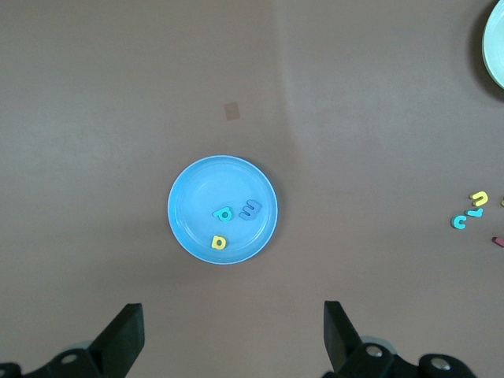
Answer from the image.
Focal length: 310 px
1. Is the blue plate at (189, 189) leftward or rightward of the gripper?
left
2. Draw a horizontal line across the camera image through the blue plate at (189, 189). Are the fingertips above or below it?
below
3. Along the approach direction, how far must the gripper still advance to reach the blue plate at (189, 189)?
39.7 centimetres
